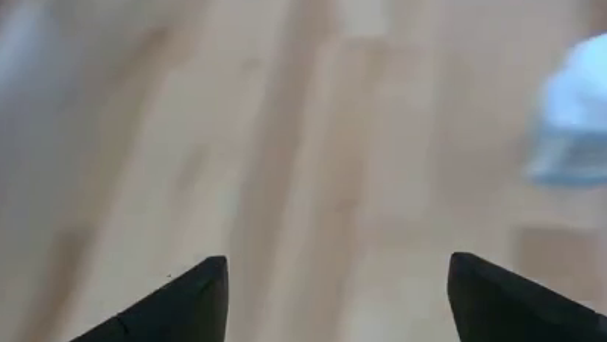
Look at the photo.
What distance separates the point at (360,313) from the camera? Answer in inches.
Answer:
10.5 in.
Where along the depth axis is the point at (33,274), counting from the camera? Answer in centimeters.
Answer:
31.4 cm.
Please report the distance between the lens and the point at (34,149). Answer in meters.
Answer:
0.371 m.
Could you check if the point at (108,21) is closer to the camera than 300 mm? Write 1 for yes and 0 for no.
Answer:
0
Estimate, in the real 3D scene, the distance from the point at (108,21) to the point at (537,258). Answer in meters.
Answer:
0.396 m.
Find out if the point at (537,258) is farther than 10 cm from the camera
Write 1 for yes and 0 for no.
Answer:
1
